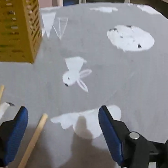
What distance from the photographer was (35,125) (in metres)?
0.14

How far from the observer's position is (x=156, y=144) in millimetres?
78

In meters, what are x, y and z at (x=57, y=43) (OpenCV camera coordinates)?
(-0.046, -0.073, 0.240)

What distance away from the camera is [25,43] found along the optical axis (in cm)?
18.2

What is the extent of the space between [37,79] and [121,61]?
5.30 inches

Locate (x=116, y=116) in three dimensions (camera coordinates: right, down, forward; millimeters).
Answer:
(40, 38, 163)

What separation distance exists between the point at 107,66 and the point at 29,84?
11.8 centimetres

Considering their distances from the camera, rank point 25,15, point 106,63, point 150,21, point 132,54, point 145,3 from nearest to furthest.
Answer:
1. point 25,15
2. point 106,63
3. point 132,54
4. point 150,21
5. point 145,3

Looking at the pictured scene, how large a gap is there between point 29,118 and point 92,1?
1.47 meters

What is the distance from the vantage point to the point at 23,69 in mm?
196

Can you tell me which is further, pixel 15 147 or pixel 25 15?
pixel 25 15

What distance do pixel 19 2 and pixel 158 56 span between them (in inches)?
9.87

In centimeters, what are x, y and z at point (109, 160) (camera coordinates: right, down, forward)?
(2.8, 7.9, 12.9)

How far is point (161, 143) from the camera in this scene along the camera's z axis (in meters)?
0.08

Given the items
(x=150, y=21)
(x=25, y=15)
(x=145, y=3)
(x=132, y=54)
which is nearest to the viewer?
(x=25, y=15)

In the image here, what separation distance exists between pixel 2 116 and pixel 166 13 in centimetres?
122.1

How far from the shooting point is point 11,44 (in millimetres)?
181

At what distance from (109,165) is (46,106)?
9.9 cm

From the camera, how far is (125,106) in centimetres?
17.1

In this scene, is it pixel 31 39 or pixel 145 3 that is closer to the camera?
pixel 31 39

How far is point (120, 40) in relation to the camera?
0.848 feet

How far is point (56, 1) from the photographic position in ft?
3.76

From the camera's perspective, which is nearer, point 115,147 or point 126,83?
point 115,147
